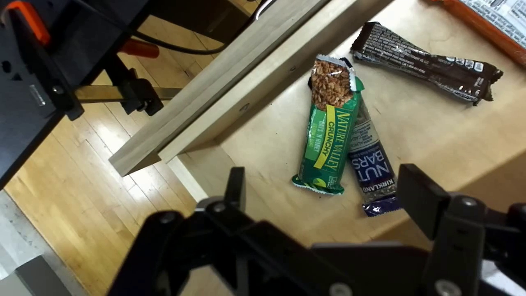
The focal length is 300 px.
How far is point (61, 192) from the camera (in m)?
1.323
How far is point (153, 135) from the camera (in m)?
0.245
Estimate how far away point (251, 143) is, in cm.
34.1
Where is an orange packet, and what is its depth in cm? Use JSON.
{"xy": [485, 25], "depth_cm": 25.4}
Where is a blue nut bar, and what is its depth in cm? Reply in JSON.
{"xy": [371, 165], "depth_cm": 29.7}
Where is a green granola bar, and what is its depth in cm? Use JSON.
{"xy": [328, 139], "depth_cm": 28.7}
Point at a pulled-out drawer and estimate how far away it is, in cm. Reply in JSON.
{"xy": [263, 160], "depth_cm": 34.2}
